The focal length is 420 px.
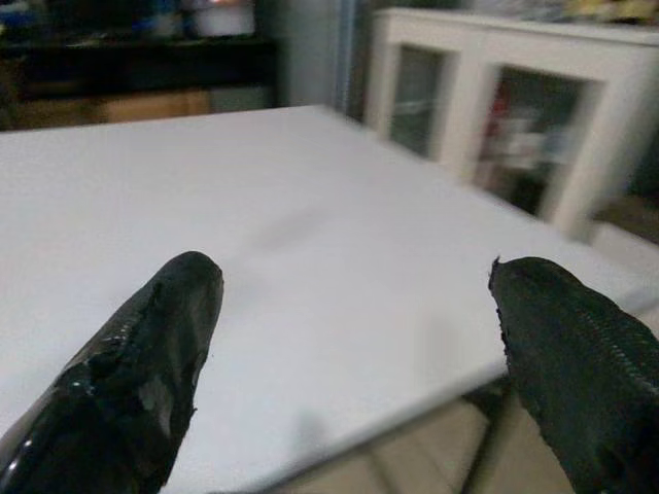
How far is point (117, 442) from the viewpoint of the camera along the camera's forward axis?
2.36 inches

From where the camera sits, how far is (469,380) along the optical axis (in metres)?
0.265

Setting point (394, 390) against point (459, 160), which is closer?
point (394, 390)

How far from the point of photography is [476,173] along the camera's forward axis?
95.8 centimetres

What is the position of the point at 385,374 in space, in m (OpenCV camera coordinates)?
(0.036, 0.083, 0.264)

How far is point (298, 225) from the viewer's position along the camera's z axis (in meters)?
0.422

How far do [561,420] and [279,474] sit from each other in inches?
6.73

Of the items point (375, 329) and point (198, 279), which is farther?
point (375, 329)

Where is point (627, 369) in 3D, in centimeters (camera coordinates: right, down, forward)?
(4.4, 1.9, 6.1)

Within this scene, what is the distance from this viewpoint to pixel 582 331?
69 mm

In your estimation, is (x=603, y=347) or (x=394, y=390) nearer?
(x=603, y=347)

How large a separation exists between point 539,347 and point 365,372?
19.5 centimetres

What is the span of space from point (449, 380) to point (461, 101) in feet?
2.626

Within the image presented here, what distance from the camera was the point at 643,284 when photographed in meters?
0.361

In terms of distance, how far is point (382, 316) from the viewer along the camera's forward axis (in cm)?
31.0

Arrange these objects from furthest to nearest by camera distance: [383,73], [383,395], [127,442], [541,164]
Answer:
[383,73] → [541,164] → [383,395] → [127,442]

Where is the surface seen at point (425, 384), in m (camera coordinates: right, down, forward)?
(0.060, 0.088, 0.259)

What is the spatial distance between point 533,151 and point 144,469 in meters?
0.935

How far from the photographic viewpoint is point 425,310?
317 millimetres

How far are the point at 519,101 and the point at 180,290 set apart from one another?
0.926 meters

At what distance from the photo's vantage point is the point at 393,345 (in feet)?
0.935

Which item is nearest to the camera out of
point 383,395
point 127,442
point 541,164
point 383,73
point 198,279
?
point 127,442
